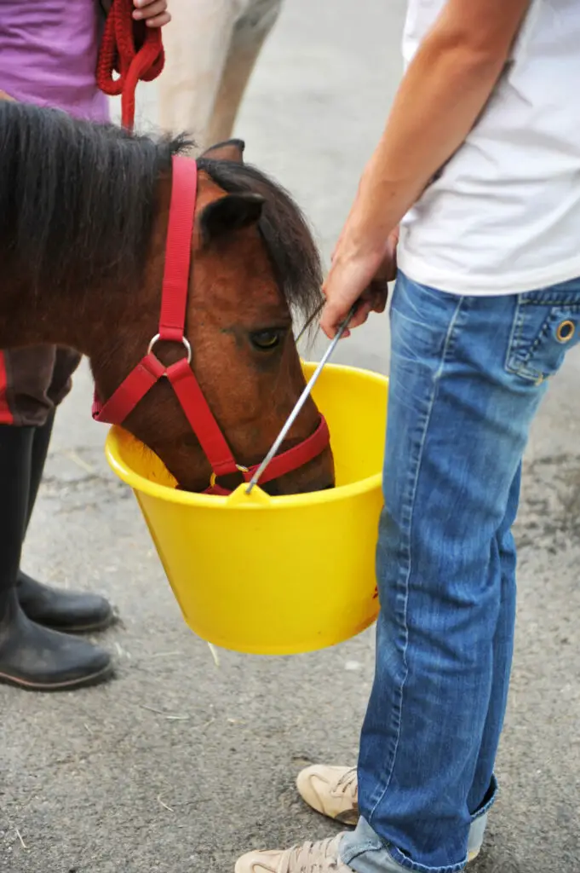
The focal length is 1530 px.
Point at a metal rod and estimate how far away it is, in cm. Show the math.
Position in the image: (298, 406)
Edge pixels: (248, 494), (353, 310)
Apparent size = sqrt((353 - 248)^2 + (494 - 310)^2) = 212 px
Actual size: about 24.7 cm
Distance = focal length * actual size / apparent size = 1530 * 24.7 / 212 = 178.3 cm
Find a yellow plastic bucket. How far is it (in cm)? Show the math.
Position in the image: (276, 537)
Edge pixels: (181, 605), (383, 450)
Apparent size = sqrt((383 - 181)^2 + (605 - 450)^2) = 255 px
Actual size: about 31.4 cm
Distance = focal length * actual size / apparent size = 1530 * 31.4 / 255 = 188.4 cm
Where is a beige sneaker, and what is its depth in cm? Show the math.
Position in the image: (343, 797)
Edge pixels: (298, 777), (479, 851)
Apparent size = sqrt((479 - 298)^2 + (851 - 777)^2) = 196 px
Actual size: about 27.1 cm
Distance = focal length * actual size / apparent size = 1530 * 27.1 / 196 = 211.5 cm
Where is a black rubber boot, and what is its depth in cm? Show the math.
Position in the image: (48, 597)
Edge pixels: (35, 428), (70, 632)
Apparent size = sqrt((70 - 35)^2 + (632 - 428)^2) = 207 px
Actual size: about 34.3 cm
Distance = focal length * actual size / apparent size = 1530 * 34.3 / 207 = 253.5 cm
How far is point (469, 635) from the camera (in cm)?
176.3
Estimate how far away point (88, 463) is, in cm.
317.9
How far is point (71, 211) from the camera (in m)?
1.812
